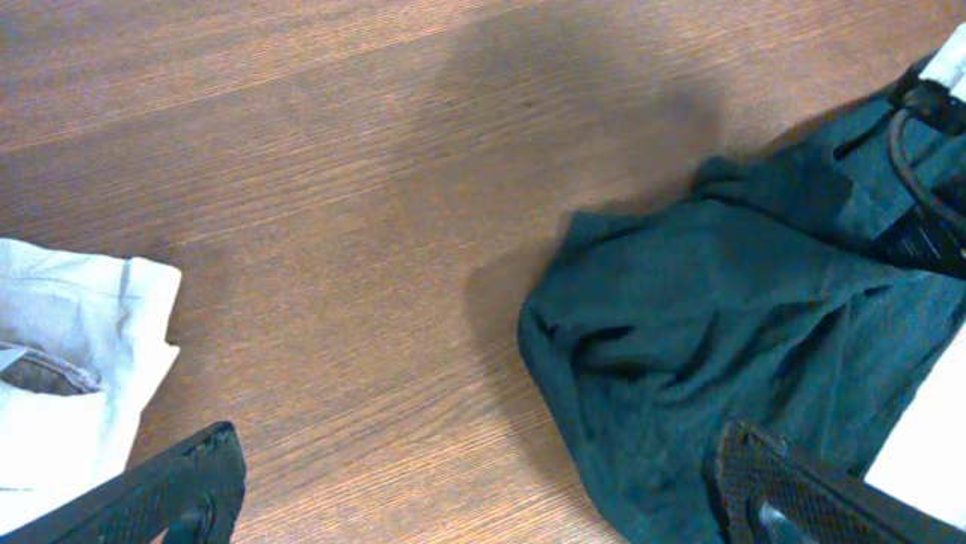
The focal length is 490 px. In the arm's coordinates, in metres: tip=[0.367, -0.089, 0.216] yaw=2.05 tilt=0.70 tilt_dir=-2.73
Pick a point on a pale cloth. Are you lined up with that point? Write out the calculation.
Pale cloth: pixel (76, 348)
Spot straight below the gripper: (461, 411)
Gap right in the picture ≈ -0.220 m
Gap up in the picture ≈ 0.032 m
Picture right, in the arm's axes = (cos(yaw), sin(yaw)) = (cos(2.05), sin(2.05)) = (-0.461, 0.887)
Picture up, in the arm's axes = (-sin(yaw), cos(yaw)) = (-0.887, -0.461)
Move = gap right · picture right + gap up · picture up = -0.220 · (-0.461, 0.887) + 0.032 · (-0.887, -0.461) = (0.073, -0.210) m
Goal = tip + move = (0.367, -0.089) + (0.073, -0.210) = (0.440, -0.299) m
Length of the move = √(0.073² + (-0.210)²) = 0.222 m
Lined up (within 0.02 m)? 0.222 ≥ 0.02, so no
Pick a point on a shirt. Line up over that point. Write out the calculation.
Shirt: pixel (725, 316)
Spot straight below the gripper: (461, 411)
Gap right in the picture ≈ 0.182 m
Gap up in the picture ≈ 0.064 m
Picture right, in the arm's axes = (cos(yaw), sin(yaw)) = (cos(2.05), sin(2.05)) = (-0.461, 0.887)
Picture up, in the arm's axes = (-sin(yaw), cos(yaw)) = (-0.887, -0.461)
Move = gap right · picture right + gap up · picture up = 0.182 · (-0.461, 0.887) + 0.064 · (-0.887, -0.461) = (-0.141, 0.132) m
Goal = tip + move = (0.367, -0.089) + (-0.141, 0.132) = (0.226, 0.043) m
Length of the move = √((-0.141)² + 0.132²) = 0.193 m
Lined up to begin with (within 0.02 m)? 0.193 ≥ 0.02, so no
